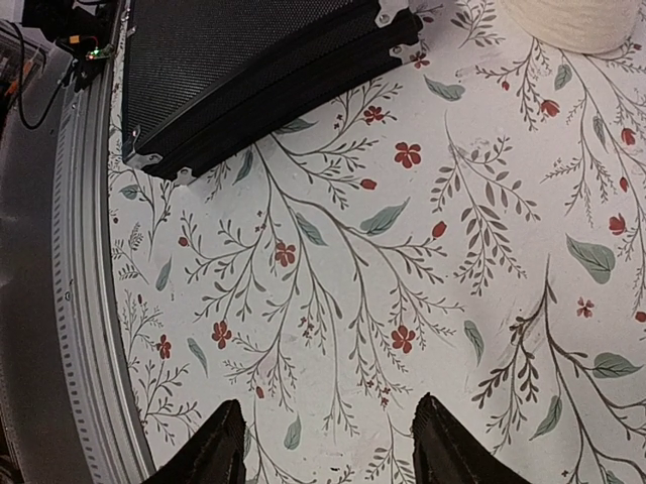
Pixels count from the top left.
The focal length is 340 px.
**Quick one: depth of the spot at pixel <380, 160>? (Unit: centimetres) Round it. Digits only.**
20

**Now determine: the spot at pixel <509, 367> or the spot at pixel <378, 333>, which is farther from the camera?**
spot at pixel <378, 333>

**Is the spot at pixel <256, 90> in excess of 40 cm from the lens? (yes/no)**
no

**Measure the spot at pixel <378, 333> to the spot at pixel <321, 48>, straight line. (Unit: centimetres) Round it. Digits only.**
16

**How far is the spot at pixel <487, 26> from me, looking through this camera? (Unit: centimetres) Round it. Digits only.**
18

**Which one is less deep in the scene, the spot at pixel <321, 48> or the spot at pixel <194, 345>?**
spot at pixel <321, 48>

